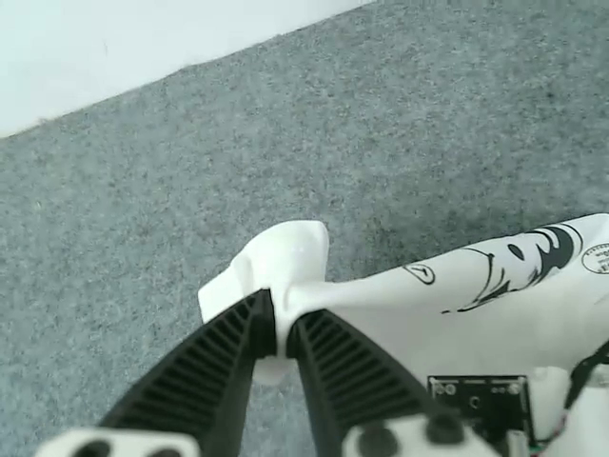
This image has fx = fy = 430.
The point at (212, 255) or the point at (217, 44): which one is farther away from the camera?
the point at (217, 44)
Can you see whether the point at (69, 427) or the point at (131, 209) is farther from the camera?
the point at (131, 209)
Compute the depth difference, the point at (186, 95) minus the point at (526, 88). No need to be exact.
92 millimeters
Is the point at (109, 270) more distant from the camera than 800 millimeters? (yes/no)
no
